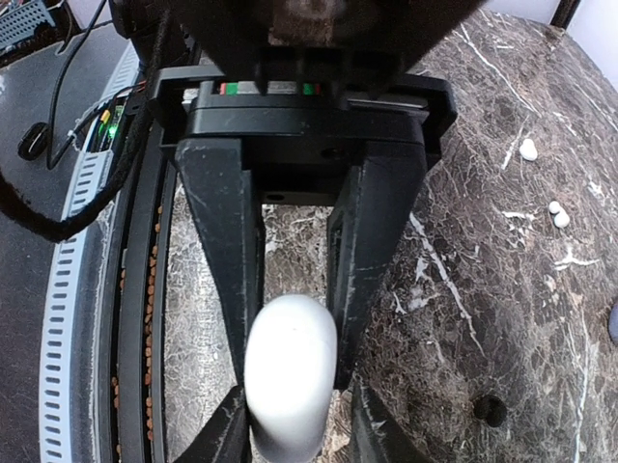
The point at (279, 122) has a depth from the camera of 8.8 cm.
The distance from the camera to the point at (204, 291) is 24.5 cm.
From the camera's viewpoint, the farther of the point at (106, 164) and the point at (552, 350) is the point at (106, 164).
